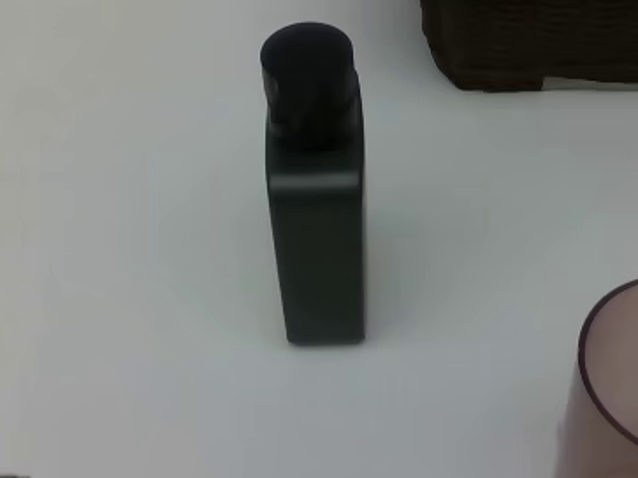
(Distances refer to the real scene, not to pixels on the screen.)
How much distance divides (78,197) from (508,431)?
224mm

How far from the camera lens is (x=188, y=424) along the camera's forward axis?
0.417 metres

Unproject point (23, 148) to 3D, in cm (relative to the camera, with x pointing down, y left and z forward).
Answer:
(-4.3, 14.2, 51.9)

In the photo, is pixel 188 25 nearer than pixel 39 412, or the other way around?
pixel 39 412

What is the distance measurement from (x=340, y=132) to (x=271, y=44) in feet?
0.119

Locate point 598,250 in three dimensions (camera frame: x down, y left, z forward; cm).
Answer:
(0.5, -12.2, 46.3)

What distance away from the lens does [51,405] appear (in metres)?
0.425

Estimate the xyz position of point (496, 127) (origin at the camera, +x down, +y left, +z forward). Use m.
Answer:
(-0.054, -0.086, 0.514)

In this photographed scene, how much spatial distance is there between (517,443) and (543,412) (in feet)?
0.059

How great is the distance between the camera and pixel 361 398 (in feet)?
1.381

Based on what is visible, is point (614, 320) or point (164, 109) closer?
point (614, 320)

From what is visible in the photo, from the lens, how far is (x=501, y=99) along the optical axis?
0.527m

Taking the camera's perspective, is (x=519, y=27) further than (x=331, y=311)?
Yes

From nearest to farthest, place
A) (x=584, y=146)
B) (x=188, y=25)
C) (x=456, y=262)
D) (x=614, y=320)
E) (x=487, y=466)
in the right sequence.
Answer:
1. (x=614, y=320)
2. (x=487, y=466)
3. (x=456, y=262)
4. (x=584, y=146)
5. (x=188, y=25)

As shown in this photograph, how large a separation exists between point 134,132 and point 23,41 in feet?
0.313

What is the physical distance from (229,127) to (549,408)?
210 millimetres

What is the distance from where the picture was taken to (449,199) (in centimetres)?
48.7

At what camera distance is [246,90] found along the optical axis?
54.0cm

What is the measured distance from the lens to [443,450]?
0.404 meters

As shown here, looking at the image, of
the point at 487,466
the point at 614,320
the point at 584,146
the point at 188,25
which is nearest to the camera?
the point at 614,320

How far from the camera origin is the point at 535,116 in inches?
20.41

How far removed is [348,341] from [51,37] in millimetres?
254

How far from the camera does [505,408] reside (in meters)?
0.415
